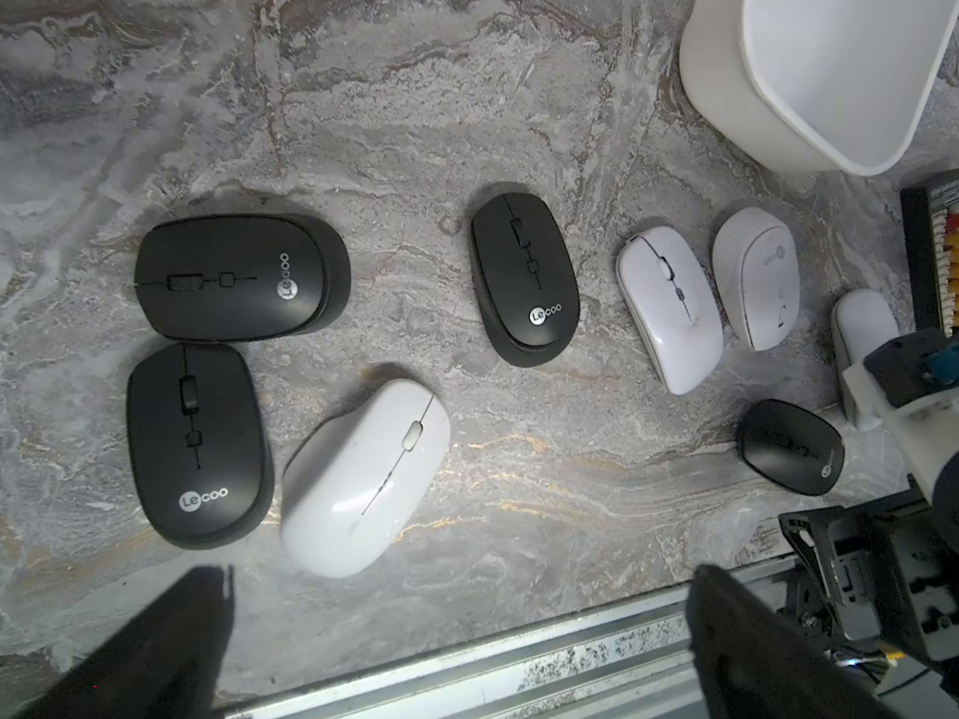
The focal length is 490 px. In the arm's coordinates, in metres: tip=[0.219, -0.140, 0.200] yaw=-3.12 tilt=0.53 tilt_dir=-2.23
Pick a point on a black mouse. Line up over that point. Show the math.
Black mouse: pixel (234, 277)
Where the gripper would land: (342, 394)
Offset right in the image ≈ -0.051 m
Offset up in the image ≈ 0.061 m
Image right, in the arm's axes = (cos(yaw), sin(yaw)) = (cos(-3.12), sin(-3.12)) = (-1.000, -0.022)
Image up, in the arm's axes = (-sin(yaw), cos(yaw)) = (0.022, -1.000)
Move = offset right · image right + offset up · image up = -0.051 · (-1.000, -0.022) + 0.061 · (0.022, -1.000) = (0.052, -0.060) m
New position = tip + move = (0.219, -0.140) + (0.052, -0.060) = (0.271, -0.200) m
Distance to move = √(0.052² + (-0.060)²) = 0.079 m
Lined up before moving (within 0.02 m)? 0.079 ≥ 0.02, so no
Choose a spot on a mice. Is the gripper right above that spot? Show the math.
Mice: pixel (360, 474)
Where the gripper would land: (342, 394)
Offset right in the image ≈ 0.005 m
Offset up in the image ≈ -0.033 m
Image right, in the arm's axes = (cos(yaw), sin(yaw)) = (cos(-3.12), sin(-3.12)) = (-1.000, -0.022)
Image up, in the arm's axes = (-sin(yaw), cos(yaw)) = (0.022, -1.000)
Move = offset right · image right + offset up · image up = 0.005 · (-1.000, -0.022) + (-0.033) · (0.022, -1.000) = (-0.006, 0.033) m
New position = tip + move = (0.219, -0.140) + (-0.006, 0.033) = (0.213, -0.107) m
Distance to move = √((-0.006)² + 0.033²) = 0.034 m
Lined up (within 0.02 m)? 0.034 ≥ 0.02, so no
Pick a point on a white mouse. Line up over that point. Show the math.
White mouse: pixel (671, 301)
Where the gripper would land: (342, 394)
Offset right in the image ≈ 0.206 m
Offset up in the image ≈ 0.048 m
Image right, in the arm's axes = (cos(yaw), sin(yaw)) = (cos(-3.12), sin(-3.12)) = (-1.000, -0.022)
Image up, in the arm's axes = (-sin(yaw), cos(yaw)) = (0.022, -1.000)
Move = offset right · image right + offset up · image up = 0.206 · (-1.000, -0.022) + 0.048 · (0.022, -1.000) = (-0.205, -0.053) m
New position = tip + move = (0.219, -0.140) + (-0.205, -0.053) = (0.014, -0.193) m
Distance to move = √((-0.205)² + (-0.053)²) = 0.212 m
Lined up before moving (within 0.02 m)? 0.212 ≥ 0.02, so no
